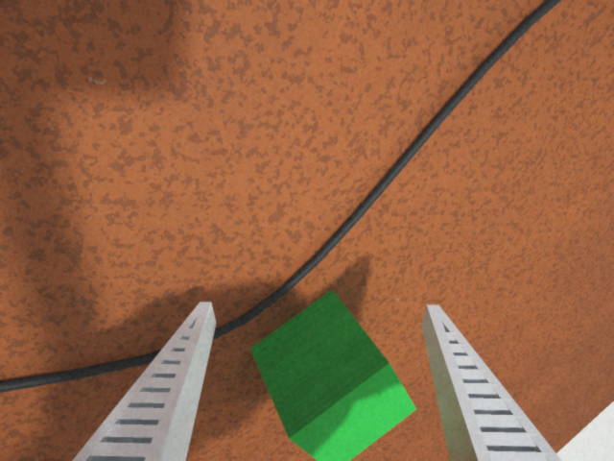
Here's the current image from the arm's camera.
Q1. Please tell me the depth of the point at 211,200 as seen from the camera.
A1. 12.5 cm

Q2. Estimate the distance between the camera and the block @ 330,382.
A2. 14.0 cm

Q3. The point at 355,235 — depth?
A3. 15.9 cm

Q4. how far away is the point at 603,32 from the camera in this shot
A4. 16.3 cm

